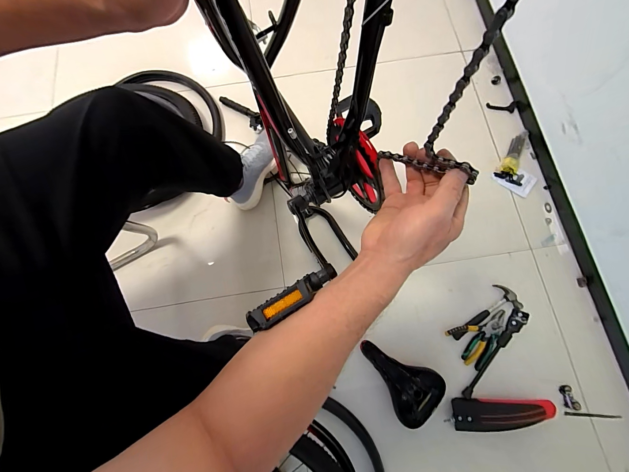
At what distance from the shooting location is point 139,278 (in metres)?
0.89

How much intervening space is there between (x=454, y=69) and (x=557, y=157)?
48.8 cm

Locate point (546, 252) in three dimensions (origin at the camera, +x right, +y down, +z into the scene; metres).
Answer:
(0.715, 0.051, 0.858)

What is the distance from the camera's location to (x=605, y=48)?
719 mm

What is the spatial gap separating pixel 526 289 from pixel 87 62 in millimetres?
1719

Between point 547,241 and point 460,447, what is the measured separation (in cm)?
72.6

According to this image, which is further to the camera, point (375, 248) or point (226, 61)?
point (226, 61)

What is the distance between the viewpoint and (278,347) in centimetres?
26.2

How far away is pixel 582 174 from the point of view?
0.82m

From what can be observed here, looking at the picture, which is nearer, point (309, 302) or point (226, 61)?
point (309, 302)

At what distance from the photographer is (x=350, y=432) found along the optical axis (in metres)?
0.74

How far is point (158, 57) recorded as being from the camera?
1.05 meters

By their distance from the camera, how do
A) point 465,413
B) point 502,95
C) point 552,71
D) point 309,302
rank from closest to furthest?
point 309,302, point 465,413, point 552,71, point 502,95

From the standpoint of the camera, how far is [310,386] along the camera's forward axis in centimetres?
24.5

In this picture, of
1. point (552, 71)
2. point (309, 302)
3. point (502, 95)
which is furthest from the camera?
point (502, 95)

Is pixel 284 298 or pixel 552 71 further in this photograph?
pixel 552 71

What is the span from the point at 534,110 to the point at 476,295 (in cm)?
62.6

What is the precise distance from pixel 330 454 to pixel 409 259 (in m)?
0.58

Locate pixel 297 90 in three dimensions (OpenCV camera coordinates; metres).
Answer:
(-0.070, -0.599, 1.147)

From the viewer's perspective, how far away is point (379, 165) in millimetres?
353

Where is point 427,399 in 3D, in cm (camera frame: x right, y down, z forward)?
(30.2, 43.6, 74.2)

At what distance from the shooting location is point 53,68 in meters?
1.07

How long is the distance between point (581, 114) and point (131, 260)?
1.43m
